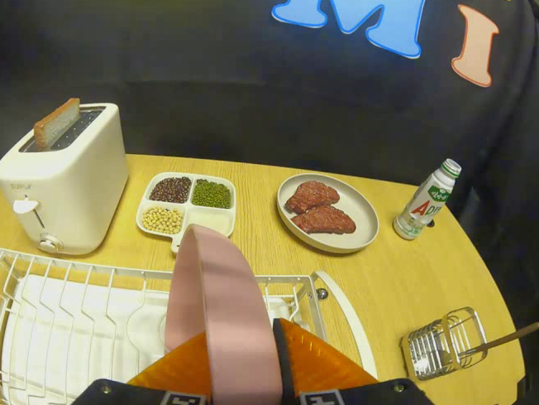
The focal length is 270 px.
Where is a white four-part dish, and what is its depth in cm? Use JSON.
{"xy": [189, 206], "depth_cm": 42.9}
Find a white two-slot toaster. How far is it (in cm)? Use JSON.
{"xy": [63, 181], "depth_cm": 23.4}
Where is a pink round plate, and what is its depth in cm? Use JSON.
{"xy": [216, 321], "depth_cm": 9.2}
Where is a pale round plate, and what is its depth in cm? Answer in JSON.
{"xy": [361, 209], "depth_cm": 52.3}
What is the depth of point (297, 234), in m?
0.433
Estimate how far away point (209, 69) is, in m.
0.461
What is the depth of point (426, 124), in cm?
59.6
